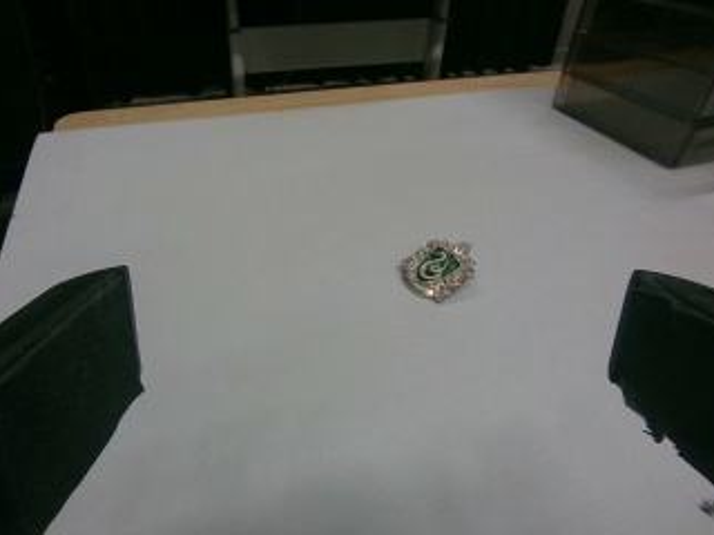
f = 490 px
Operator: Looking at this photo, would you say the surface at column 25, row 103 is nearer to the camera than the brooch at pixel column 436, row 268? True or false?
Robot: False.
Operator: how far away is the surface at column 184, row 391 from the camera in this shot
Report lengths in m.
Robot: ~0.207 metres.
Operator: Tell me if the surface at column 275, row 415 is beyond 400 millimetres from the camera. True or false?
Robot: False.
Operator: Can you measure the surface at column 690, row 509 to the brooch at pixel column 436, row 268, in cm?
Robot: ~14.4 centimetres.
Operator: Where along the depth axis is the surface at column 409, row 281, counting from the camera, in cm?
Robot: ~26.9 centimetres.
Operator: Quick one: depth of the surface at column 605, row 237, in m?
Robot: ~0.313 metres.
